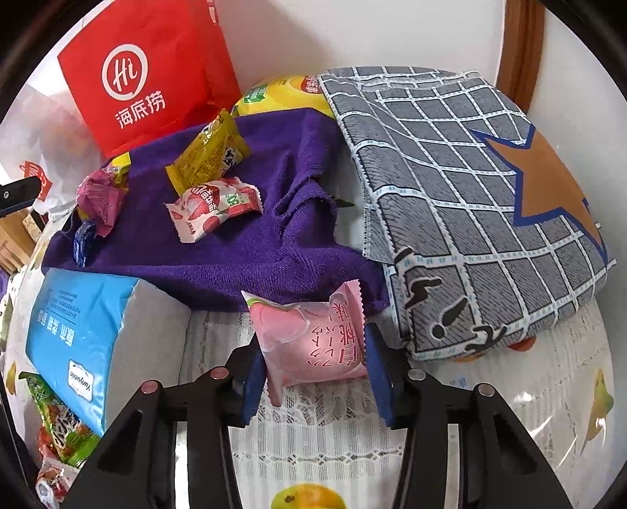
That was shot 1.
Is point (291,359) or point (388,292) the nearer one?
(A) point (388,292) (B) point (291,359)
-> (B)
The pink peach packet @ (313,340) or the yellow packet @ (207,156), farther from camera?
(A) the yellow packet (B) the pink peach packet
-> (A)
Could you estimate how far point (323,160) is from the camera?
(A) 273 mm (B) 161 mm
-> (B)
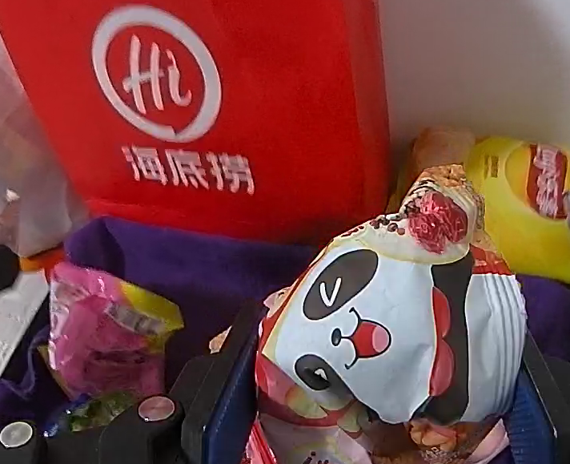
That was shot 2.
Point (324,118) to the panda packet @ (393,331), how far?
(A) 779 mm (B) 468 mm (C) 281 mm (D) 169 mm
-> (D)
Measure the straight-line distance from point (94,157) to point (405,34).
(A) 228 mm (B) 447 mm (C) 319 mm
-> (A)
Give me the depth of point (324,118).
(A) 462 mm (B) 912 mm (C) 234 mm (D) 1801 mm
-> (C)
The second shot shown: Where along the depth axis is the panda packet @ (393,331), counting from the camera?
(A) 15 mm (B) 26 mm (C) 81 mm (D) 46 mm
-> (C)
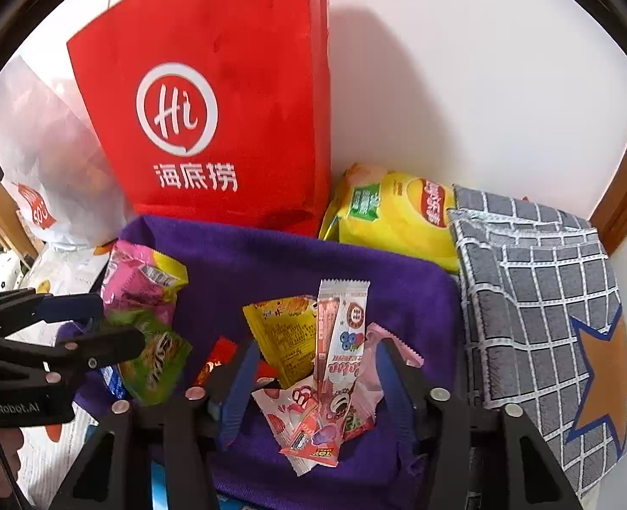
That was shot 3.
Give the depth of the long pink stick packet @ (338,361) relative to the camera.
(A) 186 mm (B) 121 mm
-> (B)
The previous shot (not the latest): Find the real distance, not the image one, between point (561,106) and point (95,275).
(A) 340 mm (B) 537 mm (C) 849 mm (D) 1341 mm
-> (A)
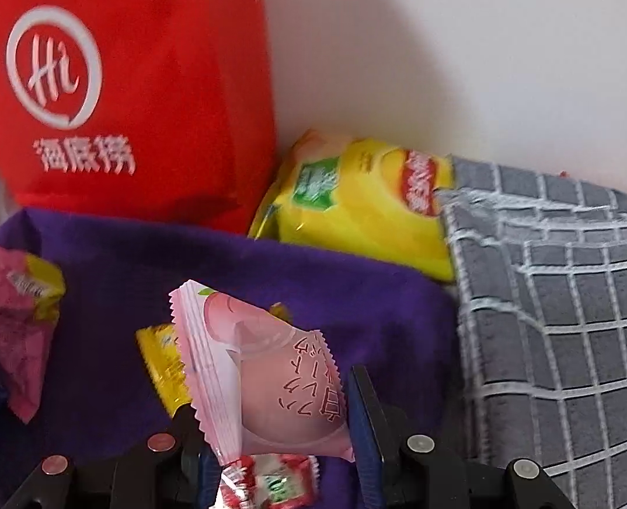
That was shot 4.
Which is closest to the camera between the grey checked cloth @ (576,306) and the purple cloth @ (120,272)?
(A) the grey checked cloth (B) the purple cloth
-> (A)
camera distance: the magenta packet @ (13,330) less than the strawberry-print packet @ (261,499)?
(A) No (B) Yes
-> (A)
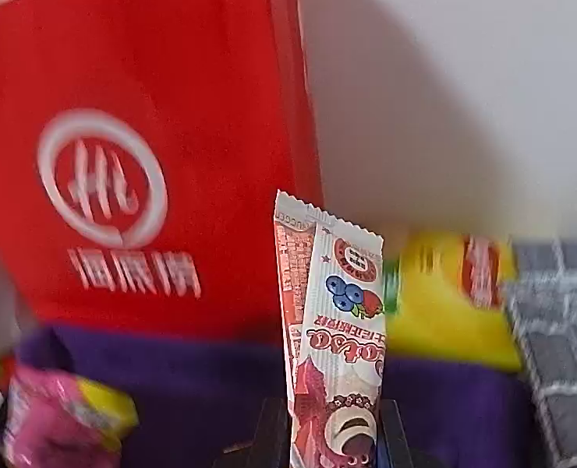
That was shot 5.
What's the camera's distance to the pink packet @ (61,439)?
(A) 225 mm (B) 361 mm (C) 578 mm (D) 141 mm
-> (A)
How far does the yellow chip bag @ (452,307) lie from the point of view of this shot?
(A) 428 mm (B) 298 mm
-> (B)
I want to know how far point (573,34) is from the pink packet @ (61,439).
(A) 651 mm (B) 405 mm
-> (B)
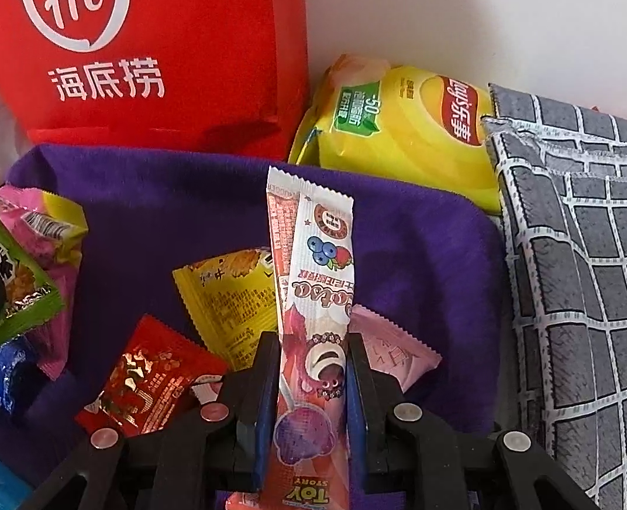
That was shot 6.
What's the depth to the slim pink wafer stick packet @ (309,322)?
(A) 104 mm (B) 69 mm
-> (A)
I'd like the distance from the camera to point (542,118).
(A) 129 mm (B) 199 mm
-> (B)
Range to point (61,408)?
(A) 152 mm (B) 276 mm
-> (A)
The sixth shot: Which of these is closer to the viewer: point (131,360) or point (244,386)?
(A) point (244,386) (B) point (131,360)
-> (A)
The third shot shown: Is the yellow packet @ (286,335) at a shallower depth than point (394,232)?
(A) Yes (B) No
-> (A)
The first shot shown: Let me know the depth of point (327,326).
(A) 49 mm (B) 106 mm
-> (B)
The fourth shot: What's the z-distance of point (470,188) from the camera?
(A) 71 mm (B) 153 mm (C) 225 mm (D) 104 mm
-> (C)
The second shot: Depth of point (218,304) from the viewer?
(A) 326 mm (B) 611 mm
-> (A)
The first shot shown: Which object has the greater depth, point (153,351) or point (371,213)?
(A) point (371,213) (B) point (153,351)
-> (A)
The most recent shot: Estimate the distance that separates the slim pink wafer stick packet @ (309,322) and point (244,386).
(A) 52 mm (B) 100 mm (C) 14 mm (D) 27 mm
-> (D)
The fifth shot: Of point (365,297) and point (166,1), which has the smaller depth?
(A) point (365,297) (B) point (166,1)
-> (A)
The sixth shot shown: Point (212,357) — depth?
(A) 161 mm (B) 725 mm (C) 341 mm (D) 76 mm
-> (A)
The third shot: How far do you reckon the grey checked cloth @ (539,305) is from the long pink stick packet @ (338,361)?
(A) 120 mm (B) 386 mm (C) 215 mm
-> (C)
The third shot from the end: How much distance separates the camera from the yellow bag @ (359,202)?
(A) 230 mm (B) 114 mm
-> (A)
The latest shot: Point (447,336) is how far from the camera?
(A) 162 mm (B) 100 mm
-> (A)
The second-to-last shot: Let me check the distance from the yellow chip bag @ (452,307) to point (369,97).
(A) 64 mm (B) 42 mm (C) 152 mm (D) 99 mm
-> (C)
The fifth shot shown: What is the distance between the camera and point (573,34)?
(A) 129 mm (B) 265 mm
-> (B)
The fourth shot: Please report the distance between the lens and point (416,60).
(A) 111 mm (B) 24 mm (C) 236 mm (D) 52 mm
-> (C)
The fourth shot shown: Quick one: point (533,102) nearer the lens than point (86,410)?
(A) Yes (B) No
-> (B)
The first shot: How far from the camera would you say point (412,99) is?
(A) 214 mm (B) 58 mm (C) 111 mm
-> (A)
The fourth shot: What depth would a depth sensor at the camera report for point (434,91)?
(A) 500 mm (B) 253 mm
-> (B)
